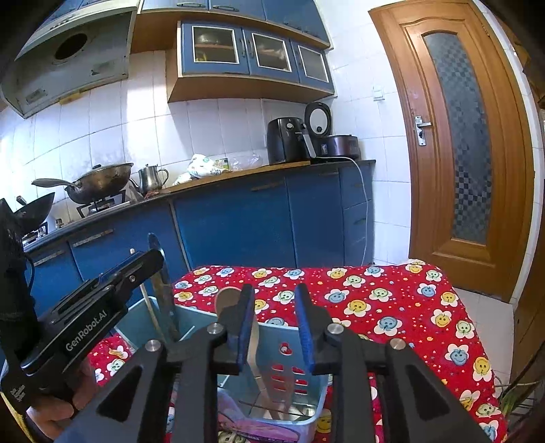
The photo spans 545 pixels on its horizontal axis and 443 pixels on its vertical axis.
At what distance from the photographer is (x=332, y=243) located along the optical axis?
3.689 ft

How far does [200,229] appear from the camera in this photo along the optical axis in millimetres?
673

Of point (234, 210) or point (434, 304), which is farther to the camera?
point (234, 210)

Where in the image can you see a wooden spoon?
[229,300]

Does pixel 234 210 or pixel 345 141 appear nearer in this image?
pixel 234 210

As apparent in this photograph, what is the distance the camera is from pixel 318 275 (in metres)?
0.391

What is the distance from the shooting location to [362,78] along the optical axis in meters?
1.023

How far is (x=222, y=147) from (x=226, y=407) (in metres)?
1.281

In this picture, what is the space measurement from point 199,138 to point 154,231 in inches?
29.15

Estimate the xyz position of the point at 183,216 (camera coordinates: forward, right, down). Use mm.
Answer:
(630, -290, -67)

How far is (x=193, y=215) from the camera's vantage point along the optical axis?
0.652 m

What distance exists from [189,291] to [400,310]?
1.293ft

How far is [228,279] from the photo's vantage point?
0.436 m

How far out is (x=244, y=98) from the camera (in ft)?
3.810

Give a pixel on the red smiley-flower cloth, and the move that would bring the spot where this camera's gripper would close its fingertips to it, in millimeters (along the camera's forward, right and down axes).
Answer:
[392, 307], offset (136, 178, 69)

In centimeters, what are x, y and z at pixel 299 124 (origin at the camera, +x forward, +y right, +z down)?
(106.6, 15.1, -64.4)

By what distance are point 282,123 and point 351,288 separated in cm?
100.2

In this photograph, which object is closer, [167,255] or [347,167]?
[167,255]

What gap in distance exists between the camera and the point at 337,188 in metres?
1.065
